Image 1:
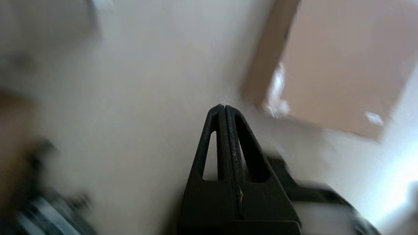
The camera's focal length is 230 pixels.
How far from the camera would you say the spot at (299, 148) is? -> Roughly 735 mm from the viewpoint.
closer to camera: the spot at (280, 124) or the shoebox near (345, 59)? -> The shoebox near (345, 59) sits closer.
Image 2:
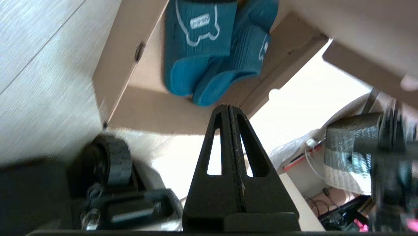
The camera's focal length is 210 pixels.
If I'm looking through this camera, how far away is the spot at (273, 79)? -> About 431 mm.
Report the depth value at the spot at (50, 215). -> I'd estimate 351 mm.
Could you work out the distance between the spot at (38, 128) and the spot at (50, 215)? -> 159 mm or so.
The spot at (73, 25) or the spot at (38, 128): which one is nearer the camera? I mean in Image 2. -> The spot at (73, 25) is the nearer one.
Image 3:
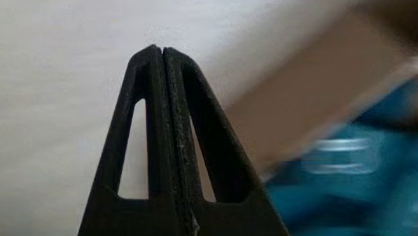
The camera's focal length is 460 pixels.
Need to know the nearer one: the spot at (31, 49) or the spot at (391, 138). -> The closer one is the spot at (31, 49).
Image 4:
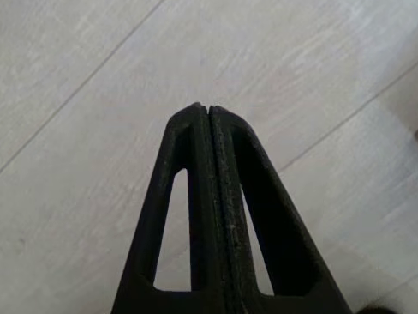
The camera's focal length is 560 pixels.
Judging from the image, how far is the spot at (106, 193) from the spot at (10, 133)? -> Looks like 121 mm.
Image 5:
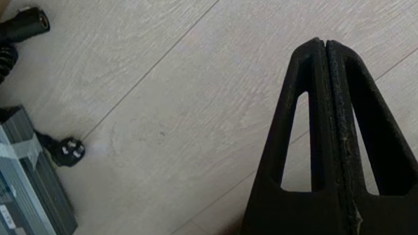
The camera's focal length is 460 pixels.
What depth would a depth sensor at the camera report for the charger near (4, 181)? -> Estimated at 689 mm.
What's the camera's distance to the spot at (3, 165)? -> That's 677 mm.
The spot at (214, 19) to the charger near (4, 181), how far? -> It comes to 376 mm.
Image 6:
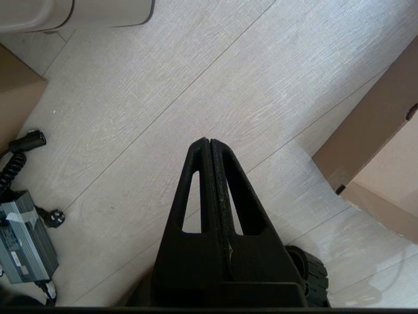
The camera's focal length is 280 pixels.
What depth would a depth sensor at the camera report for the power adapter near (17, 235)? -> Around 591 mm.
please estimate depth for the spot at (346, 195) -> Depth: 466 mm.
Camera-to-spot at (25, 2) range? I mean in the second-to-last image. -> 606 mm or so.
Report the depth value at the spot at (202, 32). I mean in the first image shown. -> I'd estimate 573 mm.
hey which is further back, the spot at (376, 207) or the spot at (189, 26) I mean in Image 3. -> The spot at (376, 207) is more distant.
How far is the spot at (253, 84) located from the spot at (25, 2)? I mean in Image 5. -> It comes to 305 mm.
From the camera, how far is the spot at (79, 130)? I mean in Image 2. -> Approximately 442 mm.
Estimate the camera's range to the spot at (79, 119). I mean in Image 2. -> That's 425 mm.
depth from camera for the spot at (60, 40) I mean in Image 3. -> About 462 mm.
